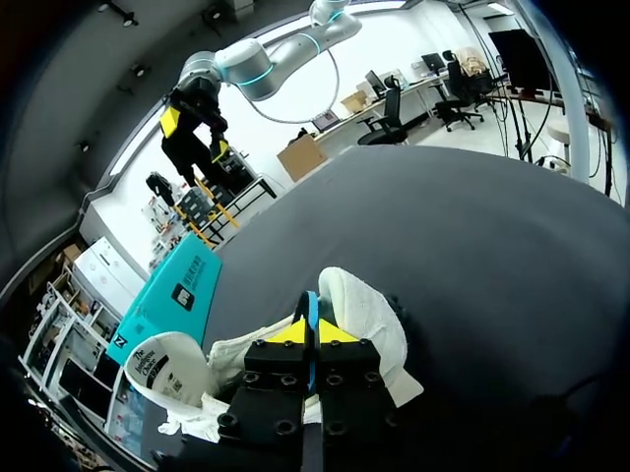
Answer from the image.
### Between point 309,176 and point 197,117, which is at greater depth?
Point 309,176.

### Between point 418,101 and point 308,242, which is at greater depth?
Point 418,101.

### Between point 386,199 and point 327,163, which is at greater depth?
Point 327,163.

### What's the range from the camera to point 341,398?
0.06 m.

### Next, the distance between point 386,199 and point 418,101.
4.08 m.

### So how far is point 341,398 from point 327,163?
0.90 m.

